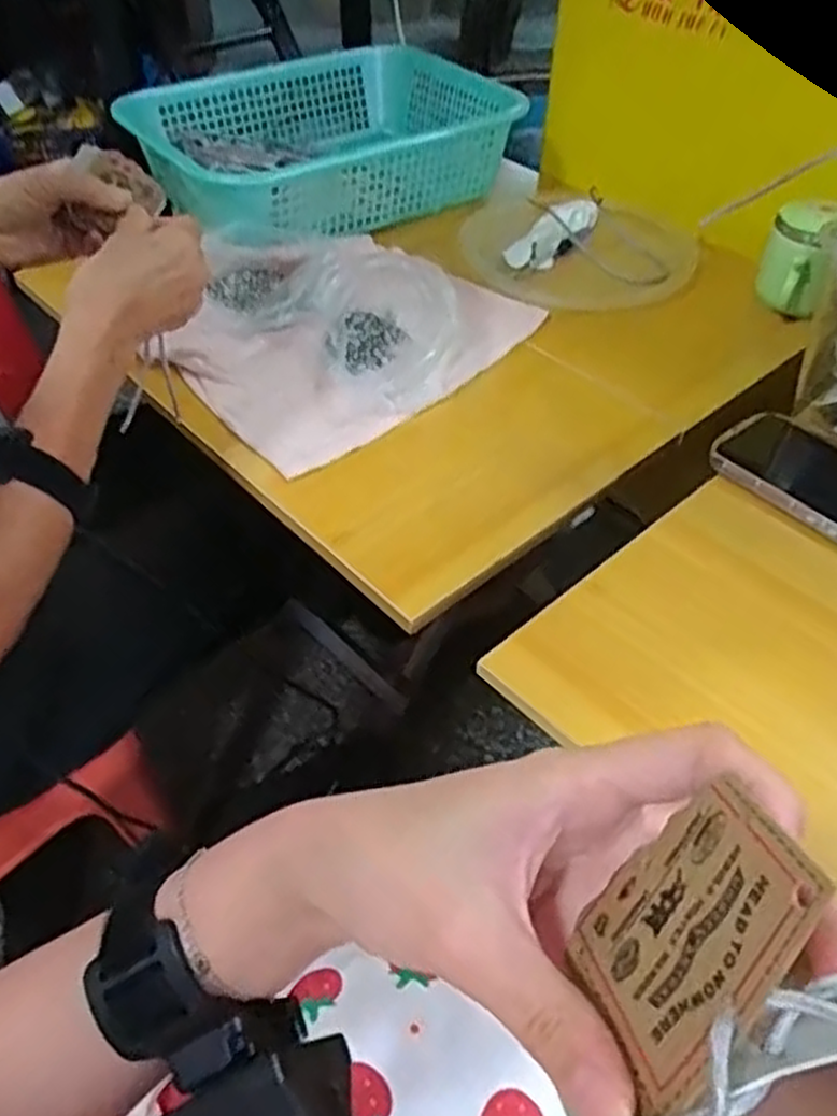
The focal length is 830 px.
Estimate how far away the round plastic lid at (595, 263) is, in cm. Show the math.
Edges: (460, 229), (690, 280)
True size ≈ 25.0 cm
Size in the image = √((690 − 460)² + (280 − 229)²) = 236 px
Depth = focal length × true size ÷ size in the image = 830 × 25.0 ÷ 236 = 87.9 cm
